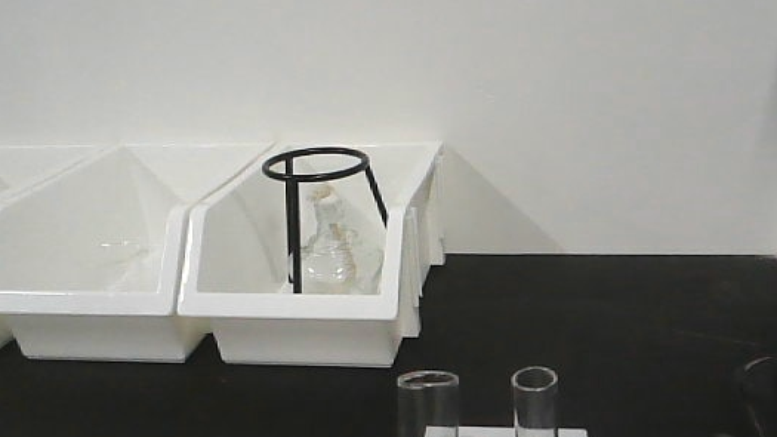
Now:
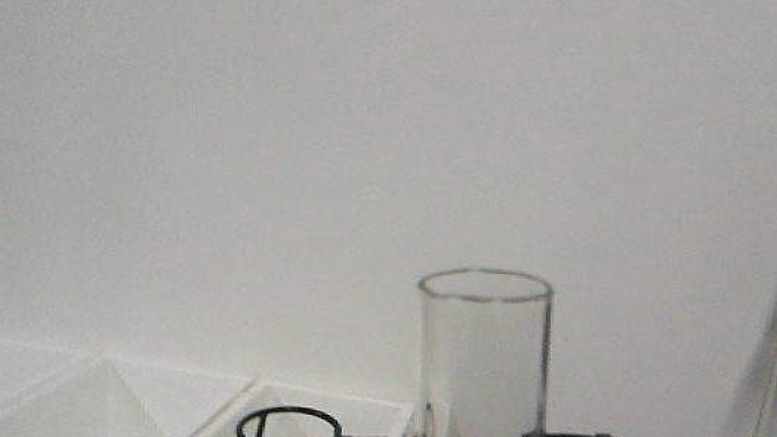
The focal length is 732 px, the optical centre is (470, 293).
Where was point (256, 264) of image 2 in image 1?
[247, 12]
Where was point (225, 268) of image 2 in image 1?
[216, 24]
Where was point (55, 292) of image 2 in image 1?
[52, 87]
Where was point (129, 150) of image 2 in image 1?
out of view
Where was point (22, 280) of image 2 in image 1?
[17, 80]
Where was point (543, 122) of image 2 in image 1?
out of view
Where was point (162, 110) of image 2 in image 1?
out of view
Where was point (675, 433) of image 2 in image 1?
[718, 117]
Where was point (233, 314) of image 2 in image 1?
[236, 76]
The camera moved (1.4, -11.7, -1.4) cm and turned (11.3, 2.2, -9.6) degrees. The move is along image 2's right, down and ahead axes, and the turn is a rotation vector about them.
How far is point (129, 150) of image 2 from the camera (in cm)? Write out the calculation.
Same point in image 1: out of view, so can't triangulate
Depth by eye ≈ 66.7 cm
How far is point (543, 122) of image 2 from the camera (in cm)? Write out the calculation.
Same point in image 1: out of view, so can't triangulate
Depth by eye ≈ 62.0 cm
